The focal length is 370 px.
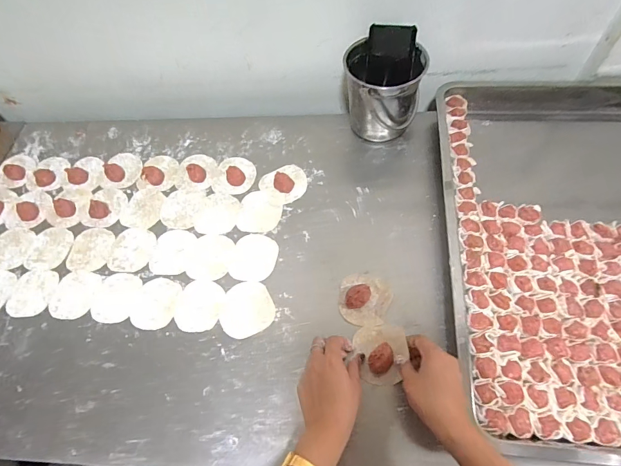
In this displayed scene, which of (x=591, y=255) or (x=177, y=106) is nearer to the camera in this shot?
(x=591, y=255)

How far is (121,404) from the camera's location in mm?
500

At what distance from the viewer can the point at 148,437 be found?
1.560 feet

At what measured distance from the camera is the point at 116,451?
1.551 feet

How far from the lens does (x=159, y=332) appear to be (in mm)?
544

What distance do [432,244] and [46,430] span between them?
60.6cm

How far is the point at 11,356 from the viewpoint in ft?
1.79

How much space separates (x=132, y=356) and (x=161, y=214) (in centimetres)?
24.0

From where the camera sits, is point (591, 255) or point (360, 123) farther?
point (360, 123)

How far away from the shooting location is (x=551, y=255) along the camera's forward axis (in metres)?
0.52

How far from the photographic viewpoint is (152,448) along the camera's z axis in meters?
0.46

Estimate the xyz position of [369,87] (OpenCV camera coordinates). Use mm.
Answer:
(91, -226, 575)

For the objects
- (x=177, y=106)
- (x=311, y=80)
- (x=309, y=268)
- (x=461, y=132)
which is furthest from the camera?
(x=177, y=106)

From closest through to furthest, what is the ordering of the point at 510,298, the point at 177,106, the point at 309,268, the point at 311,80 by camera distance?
the point at 510,298
the point at 309,268
the point at 311,80
the point at 177,106

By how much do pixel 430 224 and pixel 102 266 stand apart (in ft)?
1.78

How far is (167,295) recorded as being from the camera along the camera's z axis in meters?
0.57

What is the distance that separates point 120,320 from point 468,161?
60.7 cm

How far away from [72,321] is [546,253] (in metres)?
0.70

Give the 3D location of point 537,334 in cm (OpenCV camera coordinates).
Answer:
(28.8, 12.9, 46.9)

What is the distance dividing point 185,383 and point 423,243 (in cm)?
40.7

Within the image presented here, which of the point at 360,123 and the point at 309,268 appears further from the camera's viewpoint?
the point at 360,123

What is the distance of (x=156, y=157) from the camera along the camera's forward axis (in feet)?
2.32

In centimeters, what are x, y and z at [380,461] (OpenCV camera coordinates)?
(8.5, 27.7, 44.7)
